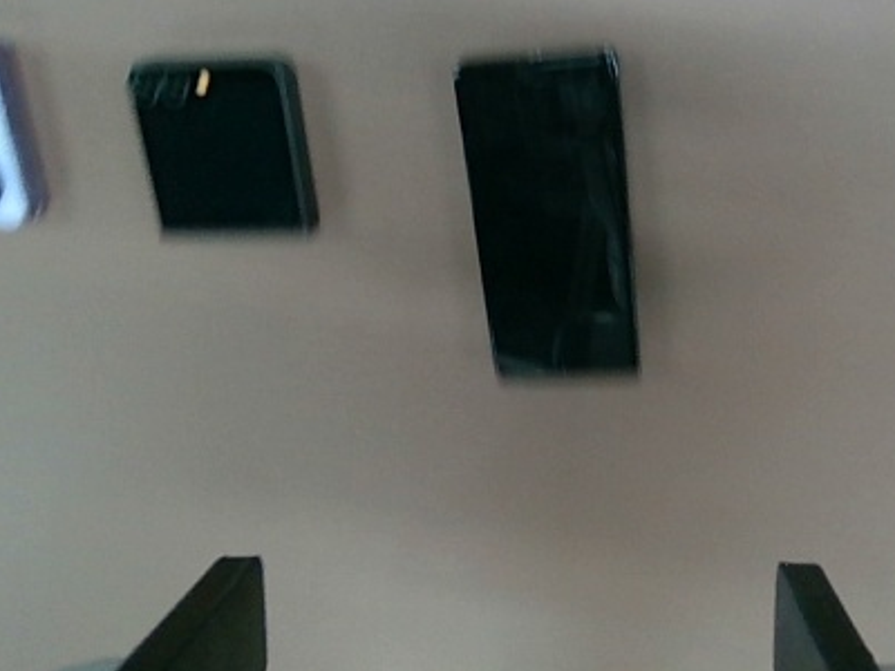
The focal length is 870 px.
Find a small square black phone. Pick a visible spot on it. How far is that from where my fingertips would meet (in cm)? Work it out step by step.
Where the fingertips would meet: at (523, 581), depth ≈ 16.4 cm
Small square black phone: at (220, 121), depth ≈ 38.6 cm
Ahead = object depth - fingertip depth = 38.6 - 16.4 = 22.2 cm
Right of the fingertips ≈ -14.9 cm
Down from the fingertips ≈ -12.1 cm
Total distance = √(ahead² + right² + down²) = √(22.2² + (-14.9)² + (-12.1)²) = 29.3 cm
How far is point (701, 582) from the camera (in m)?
0.481
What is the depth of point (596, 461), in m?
0.455
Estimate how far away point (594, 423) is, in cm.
44.6
